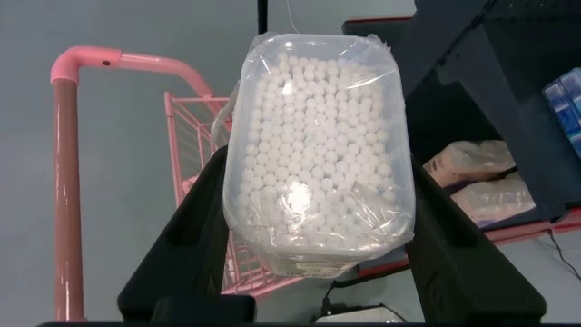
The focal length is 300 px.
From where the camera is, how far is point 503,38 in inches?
17.14

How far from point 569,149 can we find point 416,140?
409 millimetres

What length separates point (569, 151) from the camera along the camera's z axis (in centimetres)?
38.2

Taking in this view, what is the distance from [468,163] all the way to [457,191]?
80 millimetres

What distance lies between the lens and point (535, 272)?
1.213 m

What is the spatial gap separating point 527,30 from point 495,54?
87 millimetres

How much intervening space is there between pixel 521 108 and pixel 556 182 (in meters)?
0.105

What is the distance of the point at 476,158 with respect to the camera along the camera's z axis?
2.086 feet

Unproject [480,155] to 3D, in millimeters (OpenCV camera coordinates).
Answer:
(419, -26, 639)

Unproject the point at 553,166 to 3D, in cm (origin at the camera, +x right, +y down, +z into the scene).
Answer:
(34.0, -0.2, 37.4)

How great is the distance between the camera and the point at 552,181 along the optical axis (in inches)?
14.45

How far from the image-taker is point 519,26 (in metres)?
0.448

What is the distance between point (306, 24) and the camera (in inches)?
63.16

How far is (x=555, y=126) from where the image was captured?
39.3 centimetres

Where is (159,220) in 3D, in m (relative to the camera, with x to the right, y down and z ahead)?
(-0.504, 0.205, 1.160)

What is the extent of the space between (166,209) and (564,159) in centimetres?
117.4

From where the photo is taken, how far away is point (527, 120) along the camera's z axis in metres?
0.392
